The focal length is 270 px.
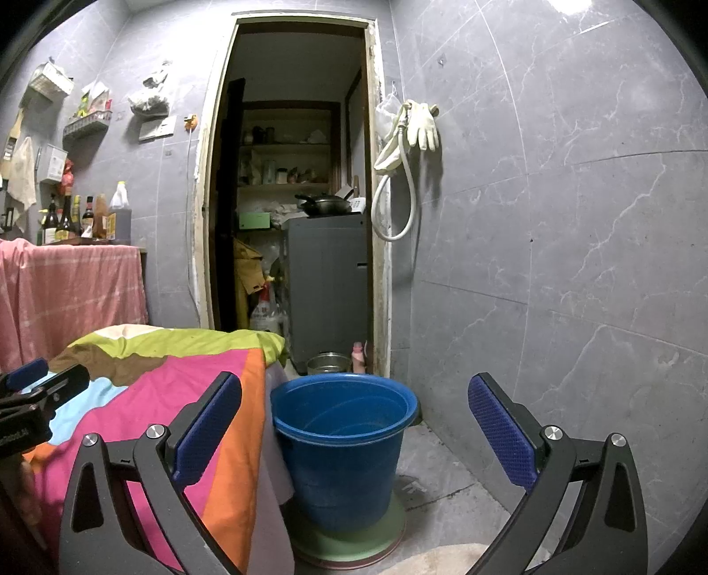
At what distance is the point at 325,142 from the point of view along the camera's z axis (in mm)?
2125

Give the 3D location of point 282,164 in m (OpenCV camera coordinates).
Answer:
(-0.581, -1.111, 2.086)

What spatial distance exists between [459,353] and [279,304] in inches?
55.82

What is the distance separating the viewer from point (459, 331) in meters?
0.78

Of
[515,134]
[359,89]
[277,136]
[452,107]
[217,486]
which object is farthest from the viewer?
[277,136]

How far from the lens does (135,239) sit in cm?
79.2

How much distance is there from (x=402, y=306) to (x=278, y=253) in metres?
1.27

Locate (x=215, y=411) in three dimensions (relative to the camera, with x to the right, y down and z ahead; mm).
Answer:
(-50, 43, 85)

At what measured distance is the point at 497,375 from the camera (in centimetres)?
61.2

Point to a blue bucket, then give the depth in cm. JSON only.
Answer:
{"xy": [342, 442], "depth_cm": 32.9}

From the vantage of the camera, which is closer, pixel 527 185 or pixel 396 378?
pixel 527 185

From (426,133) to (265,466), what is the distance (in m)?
0.94

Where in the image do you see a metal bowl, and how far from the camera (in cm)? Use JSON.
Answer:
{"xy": [329, 363], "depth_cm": 137.5}

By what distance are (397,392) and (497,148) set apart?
2.063 feet

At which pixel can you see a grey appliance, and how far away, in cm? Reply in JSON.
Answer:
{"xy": [329, 287], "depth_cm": 140.5}

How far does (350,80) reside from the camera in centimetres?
170.1

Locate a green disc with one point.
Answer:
[349, 544]

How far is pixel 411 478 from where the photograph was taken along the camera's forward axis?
688mm

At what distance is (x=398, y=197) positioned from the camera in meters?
1.02

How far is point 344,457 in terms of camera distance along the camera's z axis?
13.47 inches

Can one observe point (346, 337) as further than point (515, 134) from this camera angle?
Yes
